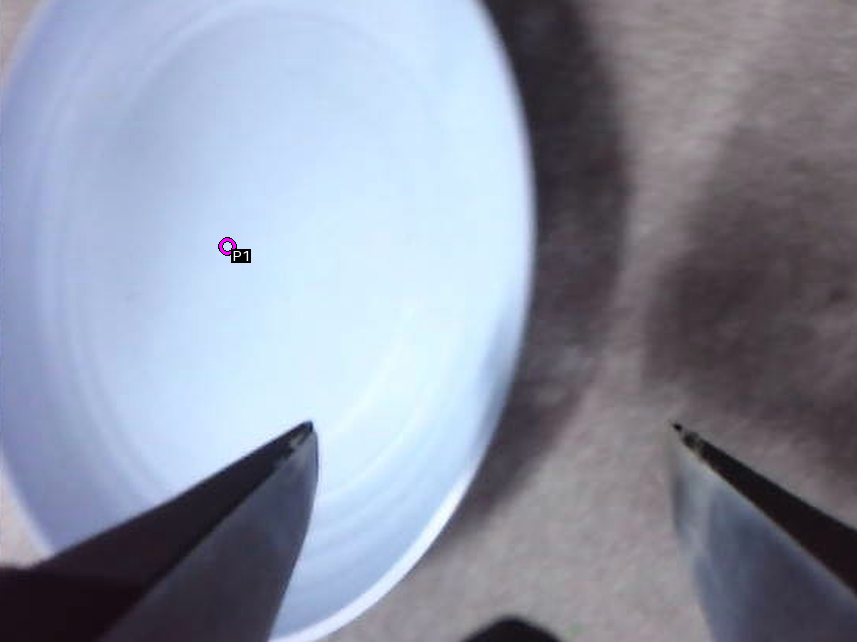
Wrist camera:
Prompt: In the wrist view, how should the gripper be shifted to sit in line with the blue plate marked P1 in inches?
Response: left: 3.2, up: 0.5

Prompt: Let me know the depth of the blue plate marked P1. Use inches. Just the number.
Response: 8.1

